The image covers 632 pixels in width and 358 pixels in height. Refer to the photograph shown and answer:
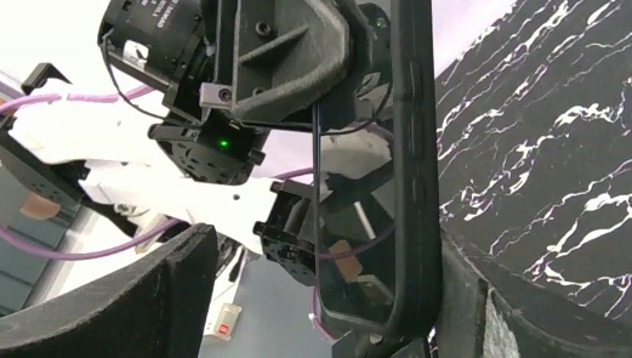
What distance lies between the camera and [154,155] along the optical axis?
0.455 metres

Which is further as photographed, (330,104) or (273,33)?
(273,33)

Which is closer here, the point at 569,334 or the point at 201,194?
the point at 569,334

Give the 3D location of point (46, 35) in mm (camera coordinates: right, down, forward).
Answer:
(-362, -193, 724)

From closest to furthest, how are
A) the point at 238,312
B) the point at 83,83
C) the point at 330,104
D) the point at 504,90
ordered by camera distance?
the point at 330,104, the point at 504,90, the point at 83,83, the point at 238,312

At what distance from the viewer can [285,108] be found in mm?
204

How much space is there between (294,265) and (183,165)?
16.2 cm

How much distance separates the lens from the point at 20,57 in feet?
2.444

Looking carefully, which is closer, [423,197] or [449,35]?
[423,197]

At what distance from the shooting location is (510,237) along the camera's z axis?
44.6 centimetres

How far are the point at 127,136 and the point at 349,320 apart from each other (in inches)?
12.87

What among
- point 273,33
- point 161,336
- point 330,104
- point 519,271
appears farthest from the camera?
point 519,271

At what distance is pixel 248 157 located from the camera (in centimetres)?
36.6

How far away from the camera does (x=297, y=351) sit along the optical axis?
637 mm

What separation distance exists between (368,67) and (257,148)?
0.235 meters

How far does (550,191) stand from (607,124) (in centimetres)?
7.2

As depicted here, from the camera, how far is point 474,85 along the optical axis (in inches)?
24.40

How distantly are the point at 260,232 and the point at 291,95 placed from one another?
0.317 m

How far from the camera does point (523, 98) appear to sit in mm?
531

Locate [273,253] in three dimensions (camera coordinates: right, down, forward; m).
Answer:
(-0.040, 0.071, 0.511)

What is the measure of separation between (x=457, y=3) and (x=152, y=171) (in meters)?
0.445

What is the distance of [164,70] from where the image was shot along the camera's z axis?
30.9 centimetres

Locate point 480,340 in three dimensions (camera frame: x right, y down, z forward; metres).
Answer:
(0.029, 0.029, 0.092)
